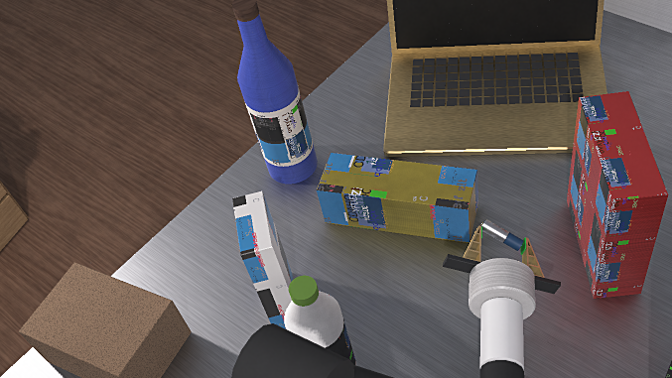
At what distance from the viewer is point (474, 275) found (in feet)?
2.74

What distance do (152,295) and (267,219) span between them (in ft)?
0.64

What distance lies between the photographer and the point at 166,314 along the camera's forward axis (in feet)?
3.16

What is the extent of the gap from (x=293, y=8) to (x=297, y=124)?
1.62 metres

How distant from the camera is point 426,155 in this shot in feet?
3.79

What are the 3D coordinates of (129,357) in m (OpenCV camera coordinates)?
(-0.243, 0.199, 0.923)

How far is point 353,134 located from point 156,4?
176.9 centimetres

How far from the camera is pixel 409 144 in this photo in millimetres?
1164

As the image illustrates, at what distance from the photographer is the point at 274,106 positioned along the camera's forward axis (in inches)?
41.19

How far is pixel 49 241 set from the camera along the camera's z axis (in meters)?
2.13

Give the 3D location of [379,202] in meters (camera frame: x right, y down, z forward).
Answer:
(0.058, 0.018, 1.034)

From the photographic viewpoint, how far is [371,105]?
1247 millimetres

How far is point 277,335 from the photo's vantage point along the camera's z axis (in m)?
0.52

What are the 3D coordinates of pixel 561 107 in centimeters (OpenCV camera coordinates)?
(34.0, -12.3, 116.4)

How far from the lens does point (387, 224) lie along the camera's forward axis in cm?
106.8

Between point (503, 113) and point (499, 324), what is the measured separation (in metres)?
0.47

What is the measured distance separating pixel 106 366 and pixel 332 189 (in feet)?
1.18
